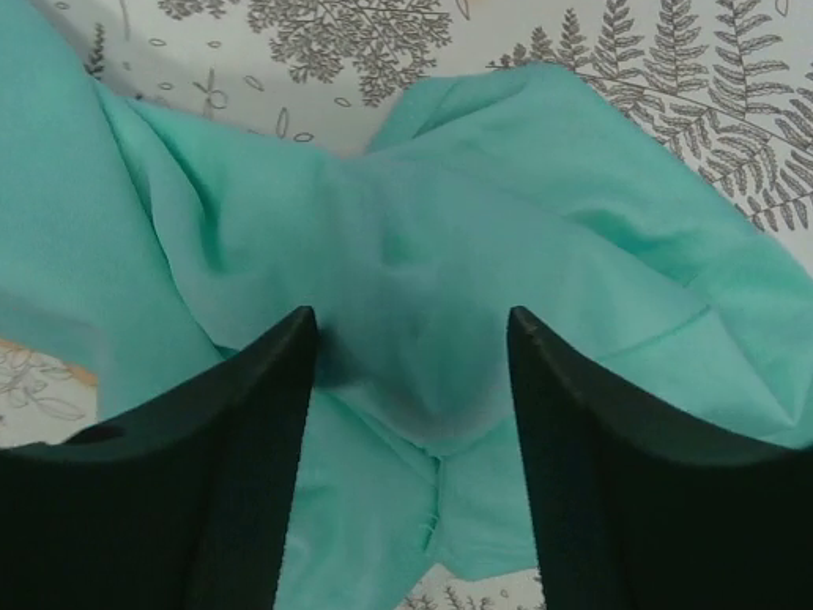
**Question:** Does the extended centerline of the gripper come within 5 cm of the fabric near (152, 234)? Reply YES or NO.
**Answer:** NO

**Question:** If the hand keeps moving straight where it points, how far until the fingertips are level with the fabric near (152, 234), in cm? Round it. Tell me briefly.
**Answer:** Estimated 4 cm.

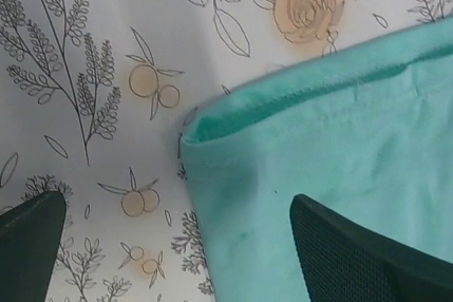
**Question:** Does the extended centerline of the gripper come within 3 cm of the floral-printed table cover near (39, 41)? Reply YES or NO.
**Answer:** NO

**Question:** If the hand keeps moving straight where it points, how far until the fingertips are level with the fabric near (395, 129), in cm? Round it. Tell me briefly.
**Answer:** Estimated 4 cm.

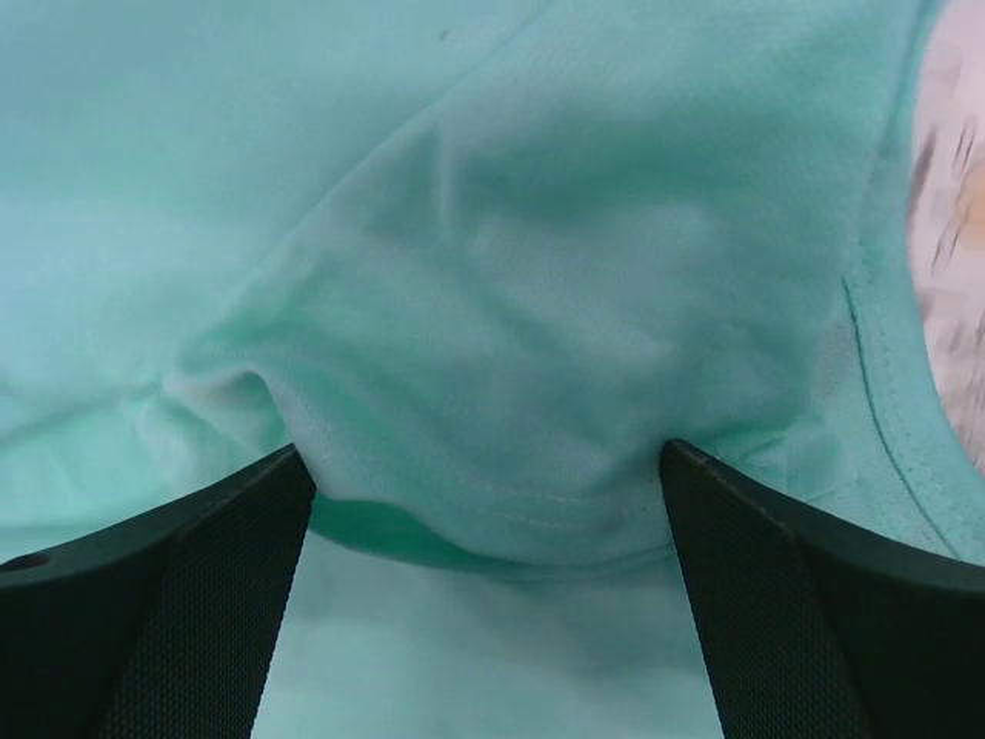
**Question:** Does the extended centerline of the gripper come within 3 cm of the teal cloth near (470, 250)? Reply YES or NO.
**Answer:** NO

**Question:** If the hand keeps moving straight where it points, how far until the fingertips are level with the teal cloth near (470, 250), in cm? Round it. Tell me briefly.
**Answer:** Estimated 3 cm.

